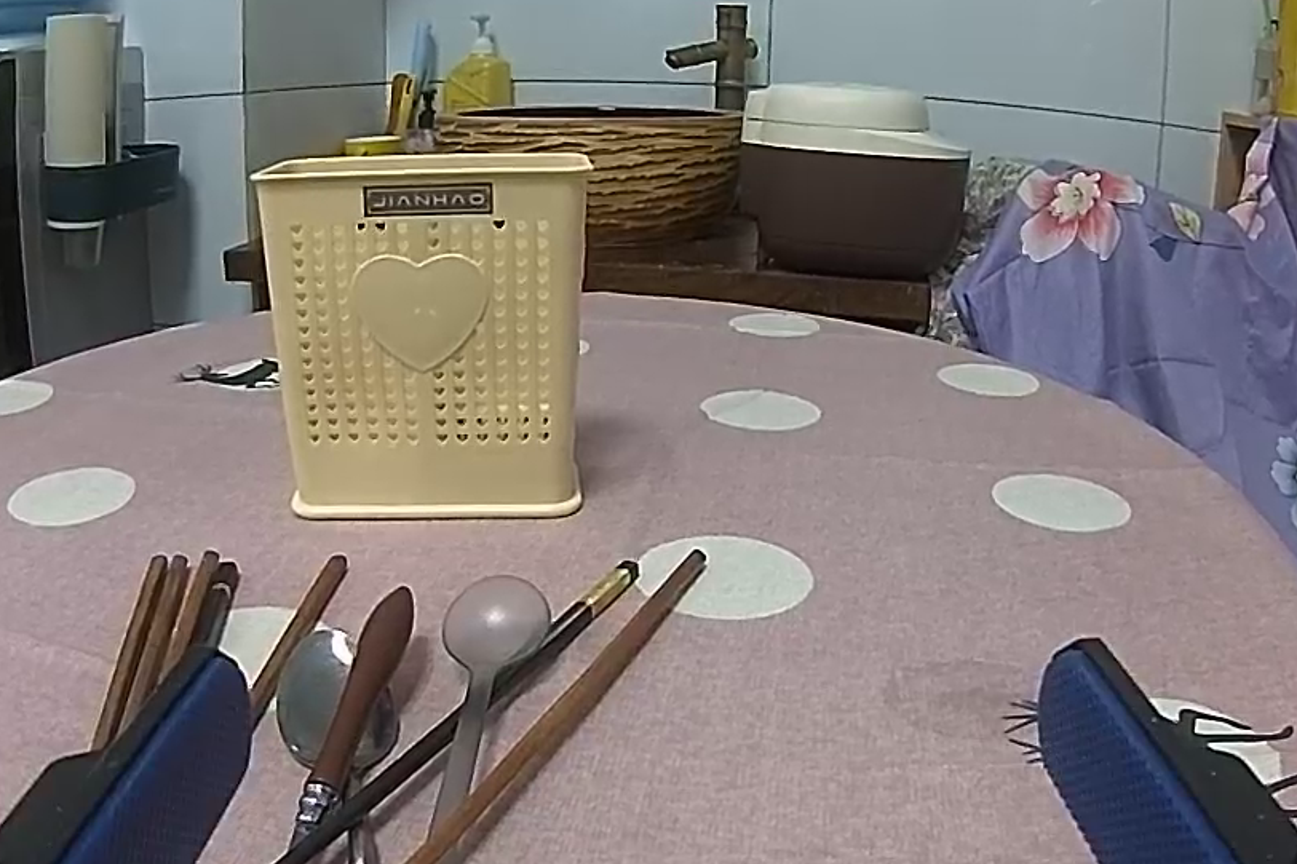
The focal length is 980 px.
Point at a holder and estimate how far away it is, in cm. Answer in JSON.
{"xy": [430, 340], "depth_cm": 40.6}
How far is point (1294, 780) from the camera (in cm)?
24.1
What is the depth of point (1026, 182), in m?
0.97
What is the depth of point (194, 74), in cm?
108.6
